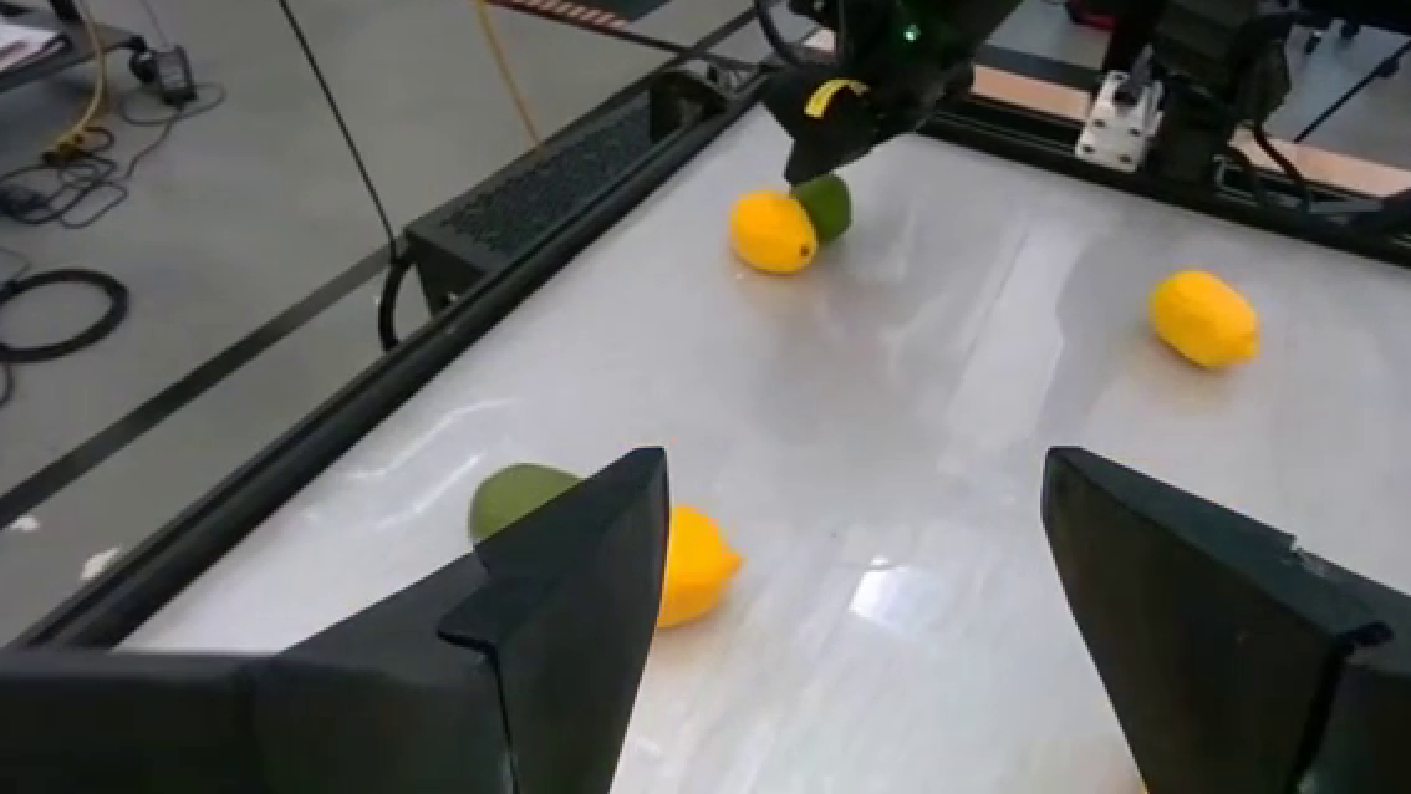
Ranking the objects by how close they appear to the image's bottom edge, closest first, does the yellow fruit at pixel <1205, 319> rank above the green fruit at pixel <518, 489>?
No

To start with the rightmost of the two items in the image, which should the arm pick up, the green fruit at pixel <518, 489> or the yellow fruit at pixel <1205, 319>?
The yellow fruit

Which direction, right or left, should a viewer glance to move from the green fruit at pixel <518, 489> over to the yellow fruit at pixel <1205, 319> in this picture?
Right

